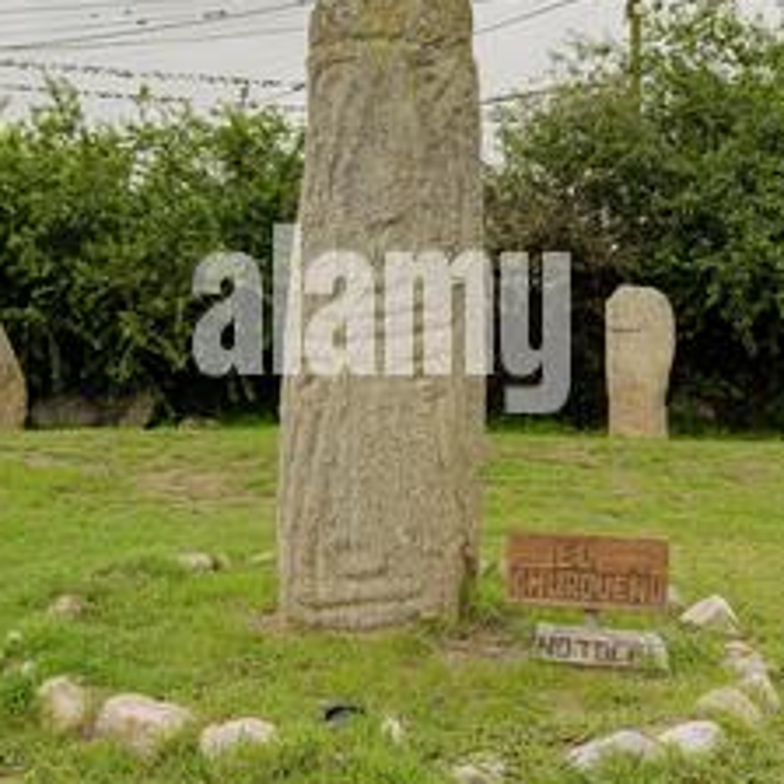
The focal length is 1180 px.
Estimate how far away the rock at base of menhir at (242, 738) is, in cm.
321.7
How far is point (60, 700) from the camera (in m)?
3.506
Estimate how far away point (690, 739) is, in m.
3.286
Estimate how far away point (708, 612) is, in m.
4.516
